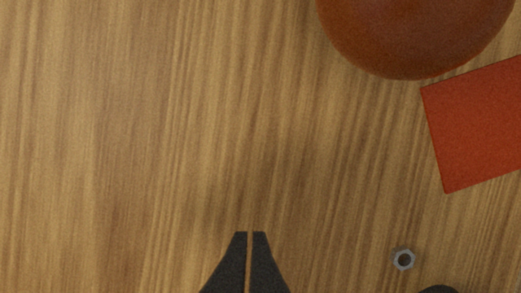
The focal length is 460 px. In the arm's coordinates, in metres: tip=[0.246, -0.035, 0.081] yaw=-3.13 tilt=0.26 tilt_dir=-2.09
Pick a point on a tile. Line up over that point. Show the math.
Tile: at (475, 124)
Spot straight below the gripper: (232, 166)
Error right in the picture ≈ 0.108 m
Error up in the picture ≈ 0.017 m
Picture right, in the arm's axes = (cos(yaw), sin(yaw)) = (cos(-3.13), sin(-3.13)) = (-1.000, -0.012)
Picture up, in the arm's axes = (-sin(yaw), cos(yaw)) = (0.012, -1.000)
Move = error right × picture right + error up × picture up = 0.108 × (-1.000, -0.012) + 0.017 × (0.012, -1.000) = (-0.108, -0.018) m
Target = tip + move = (0.246, -0.035) + (-0.108, -0.018) = (0.138, -0.053) m
Length of the move = √((-0.108)² + (-0.018)²) = 0.109 m
Lined up before the move (within 0.02 m)? 0.109 ≥ 0.02, so no
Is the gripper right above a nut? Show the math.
Nut: at (406, 261)
Spot straight below the gripper: (232, 166)
Error right in the picture ≈ 0.079 m
Error up in the picture ≈ -0.047 m
Picture right, in the arm's axes = (cos(yaw), sin(yaw)) = (cos(-3.13), sin(-3.13)) = (-1.000, -0.012)
Picture up, in the arm's axes = (-sin(yaw), cos(yaw)) = (0.012, -1.000)
Move = error right × picture right + error up × picture up = 0.079 × (-1.000, -0.012) + (-0.047) × (0.012, -1.000) = (-0.080, 0.046) m
Target = tip + move = (0.246, -0.035) + (-0.080, 0.046) = (0.166, 0.011) m
Length of the move = √((-0.080)² + 0.046²) = 0.092 m
Lined up (within 0.02 m)? 0.092 ≥ 0.02, so no
